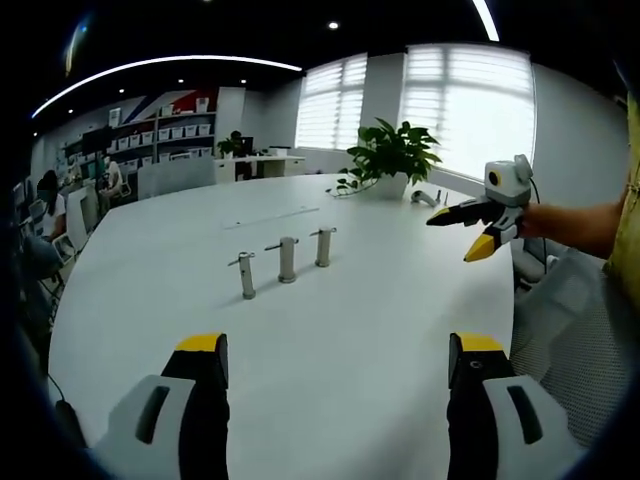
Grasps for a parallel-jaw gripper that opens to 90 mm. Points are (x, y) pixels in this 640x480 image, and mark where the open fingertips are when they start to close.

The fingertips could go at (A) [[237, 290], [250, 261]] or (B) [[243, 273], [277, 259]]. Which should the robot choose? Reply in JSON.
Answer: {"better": "A", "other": "finger_hits_object"}

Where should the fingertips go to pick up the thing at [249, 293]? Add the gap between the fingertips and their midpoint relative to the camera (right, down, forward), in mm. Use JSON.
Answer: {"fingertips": [[236, 268], [255, 283]], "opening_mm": 44, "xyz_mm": [-111, 40, 244]}

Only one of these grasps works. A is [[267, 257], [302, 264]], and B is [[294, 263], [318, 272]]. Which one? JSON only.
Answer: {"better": "A", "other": "finger_hits_object"}

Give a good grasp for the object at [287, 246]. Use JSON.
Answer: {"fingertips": [[275, 255], [295, 264]]}

